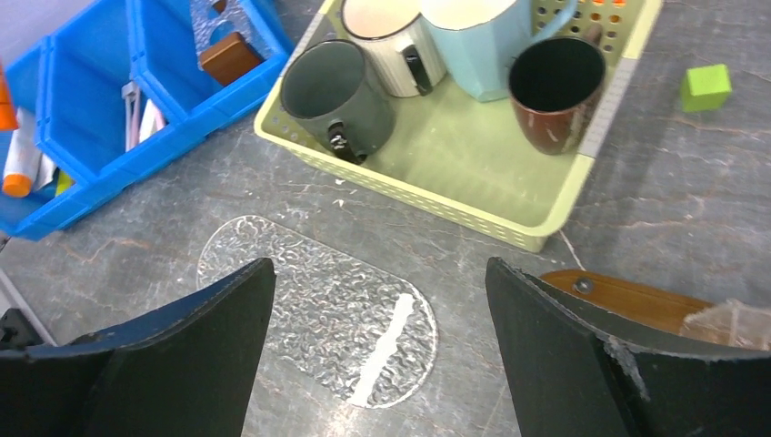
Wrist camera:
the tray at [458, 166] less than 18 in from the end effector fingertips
yes
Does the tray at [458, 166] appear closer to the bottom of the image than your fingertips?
no
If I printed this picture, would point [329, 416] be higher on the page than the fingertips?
no
